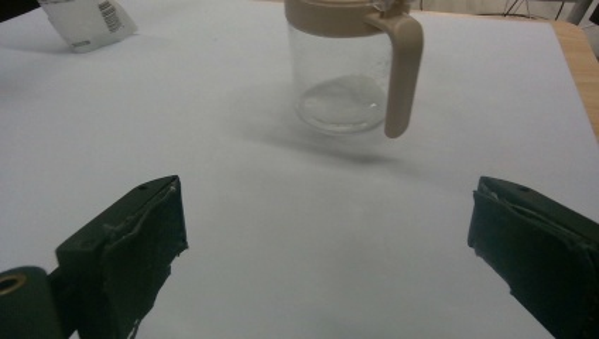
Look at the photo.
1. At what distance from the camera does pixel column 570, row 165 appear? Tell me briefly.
That's 20.1 centimeters.
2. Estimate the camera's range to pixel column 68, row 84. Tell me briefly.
Its depth is about 31.2 centimeters.
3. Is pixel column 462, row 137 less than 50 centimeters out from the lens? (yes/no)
yes
